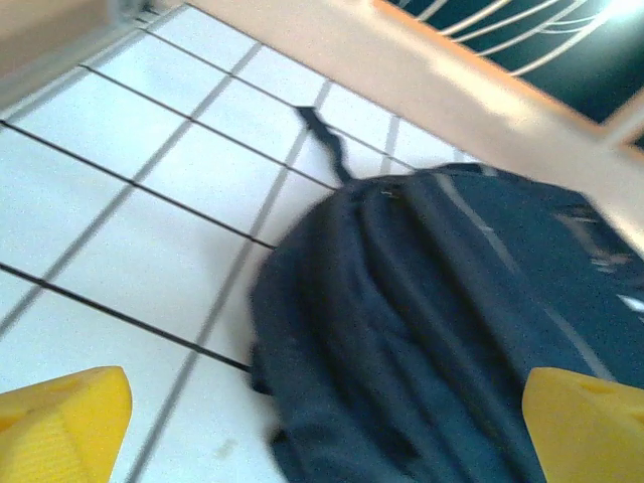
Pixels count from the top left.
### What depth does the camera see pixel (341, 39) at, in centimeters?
48.3 centimeters

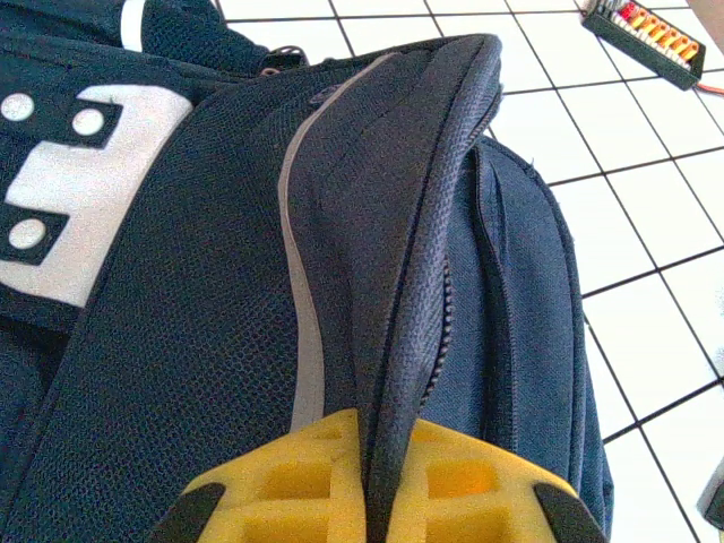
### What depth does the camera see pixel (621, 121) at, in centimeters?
45.2 centimeters

